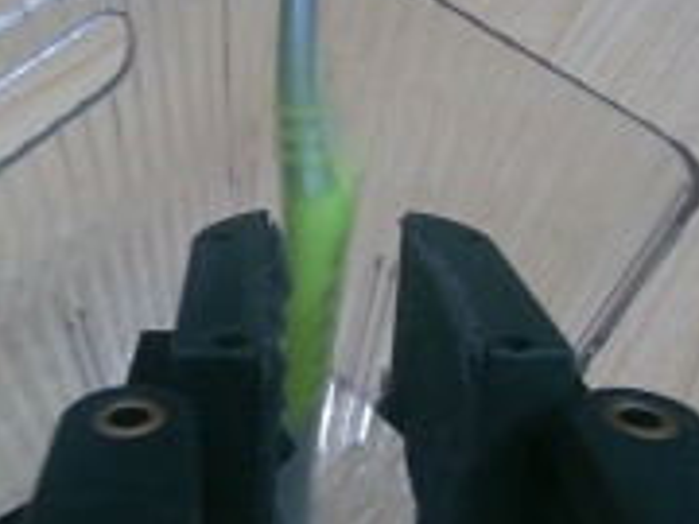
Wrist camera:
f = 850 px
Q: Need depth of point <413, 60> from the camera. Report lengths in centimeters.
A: 14.2 cm, roughly.
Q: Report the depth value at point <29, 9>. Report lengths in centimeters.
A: It's about 11.5 cm away.
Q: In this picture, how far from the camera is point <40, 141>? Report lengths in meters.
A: 0.130 m.
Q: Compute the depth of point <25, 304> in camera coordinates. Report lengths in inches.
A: I'd say 5.8 in.
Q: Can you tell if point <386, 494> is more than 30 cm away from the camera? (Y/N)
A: N
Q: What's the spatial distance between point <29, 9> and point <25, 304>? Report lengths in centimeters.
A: roughly 5.5 cm
